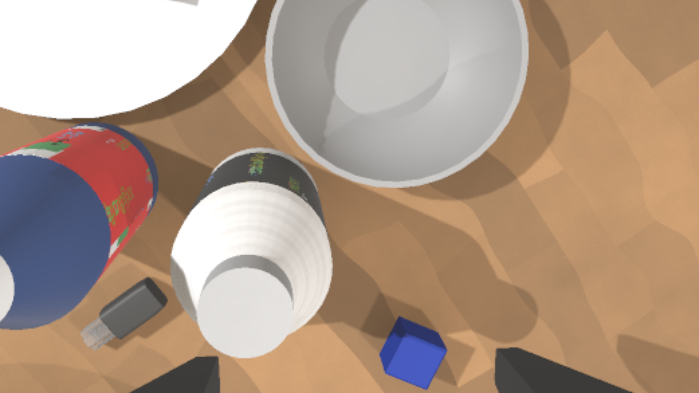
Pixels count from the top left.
How far does the point at [352, 185] lie from the point of view of this shot? No need to be exact.
The point at [352, 185] sits about 14 inches away.
How far does the block at [412, 353] lie from the point of view of this shot? No need to be exact.
The block at [412, 353] sits about 14 inches away.
How far does the plug at [125, 314] lie from the point of view of this shot? No need to be exact.
The plug at [125, 314] sits about 13 inches away.
How far does the point at [357, 268] lie from the point of view of this shot? No need to be exact.
The point at [357, 268] sits about 14 inches away.
How far does the point at [629, 134] lie from the point of view of this shot? No need to be exact.
The point at [629, 134] sits about 14 inches away.
